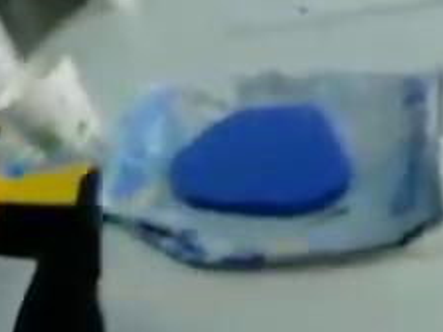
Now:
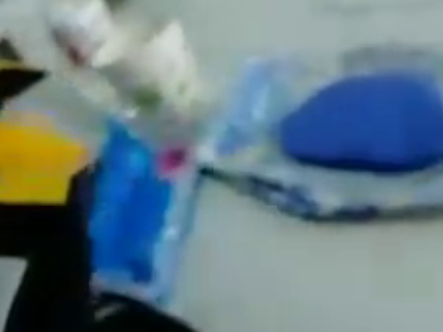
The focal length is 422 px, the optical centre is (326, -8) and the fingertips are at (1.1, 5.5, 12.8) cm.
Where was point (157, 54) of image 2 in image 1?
[50, 92]
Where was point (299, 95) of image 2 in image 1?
[193, 128]
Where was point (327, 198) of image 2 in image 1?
[215, 245]
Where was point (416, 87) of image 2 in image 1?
[309, 119]
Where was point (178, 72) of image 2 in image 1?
[74, 109]
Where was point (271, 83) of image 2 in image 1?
[166, 115]
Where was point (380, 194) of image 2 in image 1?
[270, 240]
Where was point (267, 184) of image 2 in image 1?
[158, 230]
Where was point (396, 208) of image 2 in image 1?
[286, 256]
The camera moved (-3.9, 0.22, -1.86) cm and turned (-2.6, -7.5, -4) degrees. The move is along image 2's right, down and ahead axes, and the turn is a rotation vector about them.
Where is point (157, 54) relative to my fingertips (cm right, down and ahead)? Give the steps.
Same point in image 1: (50, 92)
Lens distortion: too large to triangulate
Depth ~ 27.8 cm
Right of the camera ~ -12.0 cm
Down from the camera ~ 4.4 cm
From the fingertips = (right, down, depth) - fingertips = (-12.0, 4.4, 27.8) - (1.1, 5.5, 12.8) = (-13.1, -1.1, 15.0) cm
If I closed now, would that point be between the fingertips? no
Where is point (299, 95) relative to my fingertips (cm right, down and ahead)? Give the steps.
Same point in image 1: (193, 128)
Lens distortion: too large to triangulate
Depth ~ 28.3 cm
Right of the camera ~ -1.9 cm
Down from the camera ~ 7.1 cm
From the fingertips = (right, down, depth) - fingertips = (-1.9, 7.1, 28.3) - (1.1, 5.5, 12.8) = (-3.0, 1.6, 15.5) cm
If I closed now, would that point be between the fingertips? no
